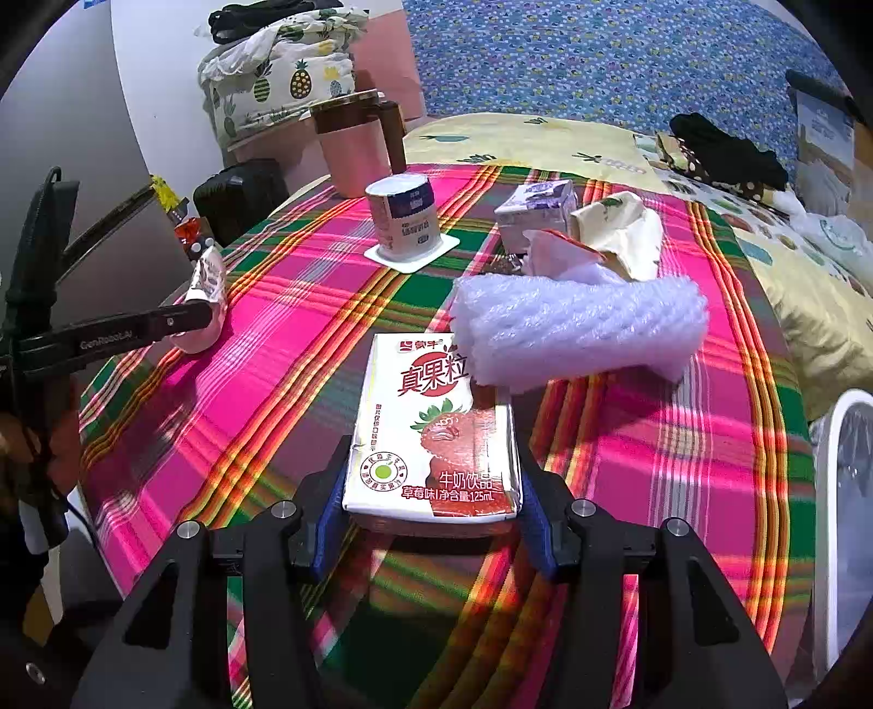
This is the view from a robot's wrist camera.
Depth estimate for the plaid cloth, please.

By my estimate, the plaid cloth is 0.163 m from the camera.

camera to the strawberry carton distance pls

By my estimate, the strawberry carton is 0.097 m from the camera.

Before I pick it up, is the strawberry carton wider than 0.12 m? True or false?

false

